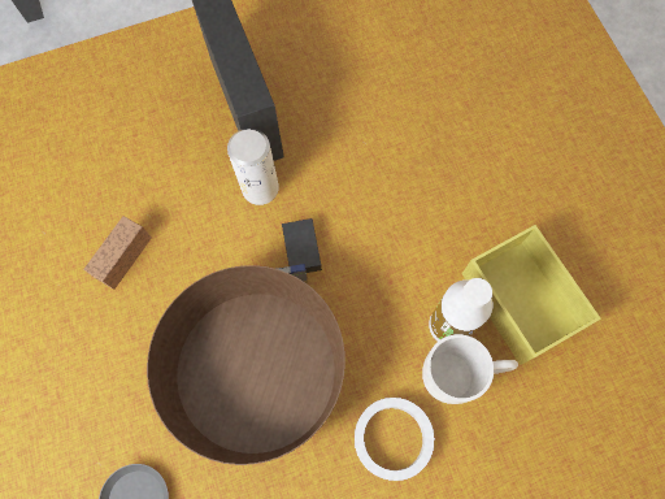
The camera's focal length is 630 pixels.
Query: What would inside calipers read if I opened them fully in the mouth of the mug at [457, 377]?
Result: about 70mm
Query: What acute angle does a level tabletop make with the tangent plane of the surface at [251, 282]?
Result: about 81 degrees
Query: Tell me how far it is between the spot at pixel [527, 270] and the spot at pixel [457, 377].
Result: about 179mm
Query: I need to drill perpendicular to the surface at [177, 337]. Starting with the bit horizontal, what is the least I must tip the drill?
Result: about 11 degrees
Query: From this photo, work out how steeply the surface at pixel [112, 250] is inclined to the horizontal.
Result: about 0 degrees
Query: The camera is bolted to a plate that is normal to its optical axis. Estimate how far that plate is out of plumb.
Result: about 72 degrees
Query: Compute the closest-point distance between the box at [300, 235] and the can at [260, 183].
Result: about 45mm
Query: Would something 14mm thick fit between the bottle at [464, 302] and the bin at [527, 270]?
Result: yes
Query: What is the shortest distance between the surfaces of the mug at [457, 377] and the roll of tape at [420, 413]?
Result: about 22mm
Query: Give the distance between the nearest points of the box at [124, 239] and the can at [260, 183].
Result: about 142mm
